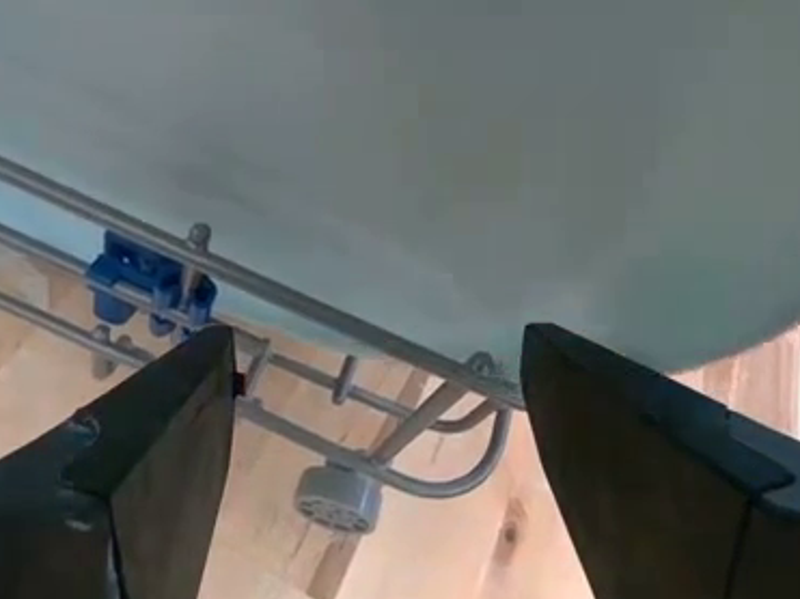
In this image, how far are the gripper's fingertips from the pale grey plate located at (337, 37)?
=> 0.05 meters.
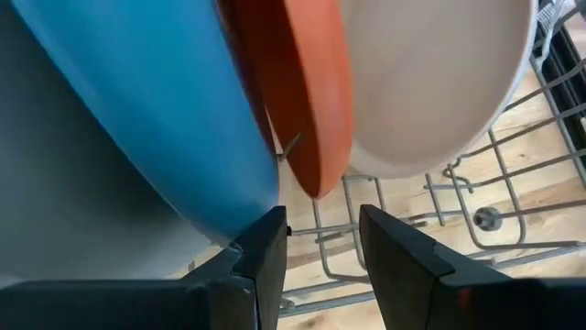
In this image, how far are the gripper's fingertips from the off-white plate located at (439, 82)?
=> 0.16 meters.
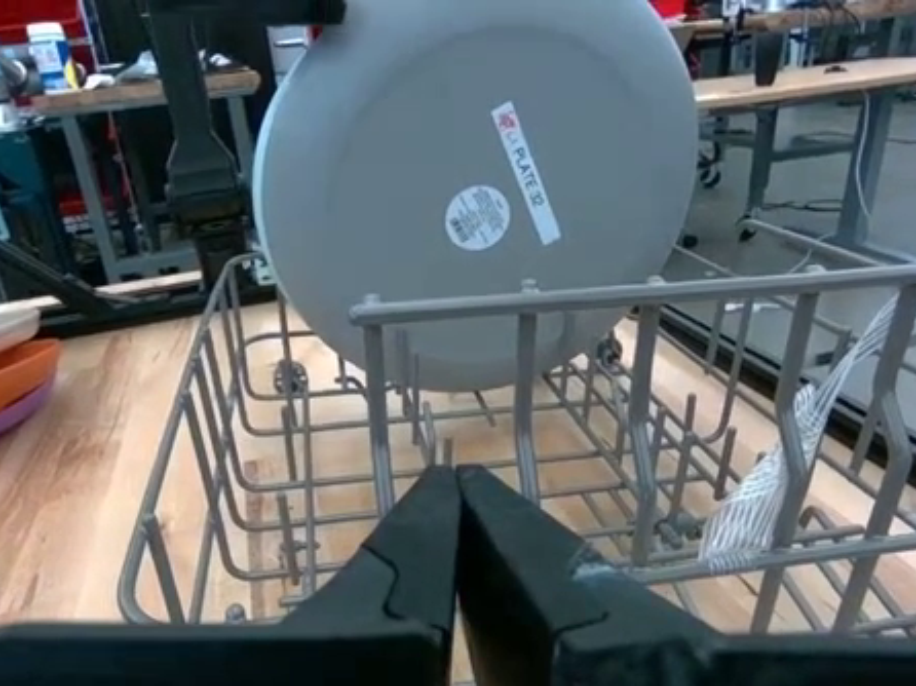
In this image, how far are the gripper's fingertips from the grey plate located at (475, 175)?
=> 0.23 meters.
